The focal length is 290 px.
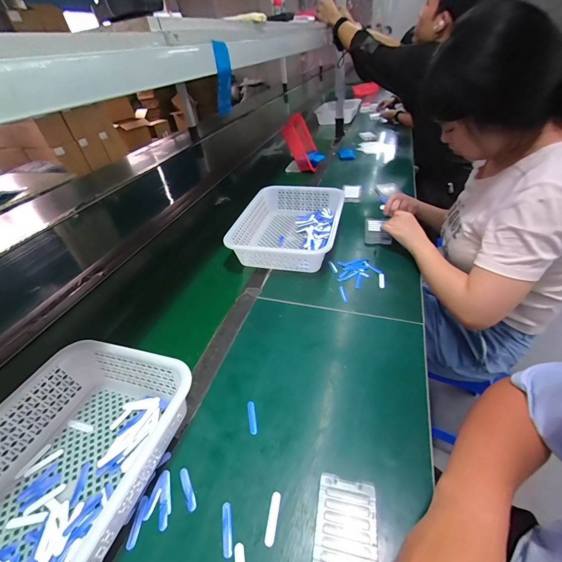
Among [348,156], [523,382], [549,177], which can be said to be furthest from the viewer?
[348,156]

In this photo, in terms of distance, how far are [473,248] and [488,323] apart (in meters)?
0.178

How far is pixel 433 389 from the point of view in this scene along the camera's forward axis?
107.5 centimetres

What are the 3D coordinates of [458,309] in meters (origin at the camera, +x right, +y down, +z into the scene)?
(0.338, 0.054, 0.552)

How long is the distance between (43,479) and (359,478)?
1.441 ft

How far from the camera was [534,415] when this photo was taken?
324 millimetres

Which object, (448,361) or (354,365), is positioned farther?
(448,361)

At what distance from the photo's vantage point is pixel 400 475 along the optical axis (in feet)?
1.200

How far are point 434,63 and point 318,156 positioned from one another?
0.764 m

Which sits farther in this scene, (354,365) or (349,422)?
(354,365)

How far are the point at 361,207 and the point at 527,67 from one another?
516mm

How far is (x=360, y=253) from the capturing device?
0.766 m

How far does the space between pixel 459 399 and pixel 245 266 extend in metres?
0.917

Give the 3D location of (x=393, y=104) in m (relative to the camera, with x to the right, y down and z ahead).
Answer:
(0.791, -1.242, 2.033)

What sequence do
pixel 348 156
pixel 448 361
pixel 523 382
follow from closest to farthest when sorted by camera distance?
pixel 523 382
pixel 448 361
pixel 348 156

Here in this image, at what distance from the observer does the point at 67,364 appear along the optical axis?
489 mm

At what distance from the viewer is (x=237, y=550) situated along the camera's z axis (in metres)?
0.329

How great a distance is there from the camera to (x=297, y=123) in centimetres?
121.8

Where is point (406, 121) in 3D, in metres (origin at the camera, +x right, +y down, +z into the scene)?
(0.780, -0.993, 1.797)

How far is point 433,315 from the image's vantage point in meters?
0.727

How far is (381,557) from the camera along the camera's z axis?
306mm

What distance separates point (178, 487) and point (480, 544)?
1.105 feet

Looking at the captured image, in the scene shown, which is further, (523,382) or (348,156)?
(348,156)
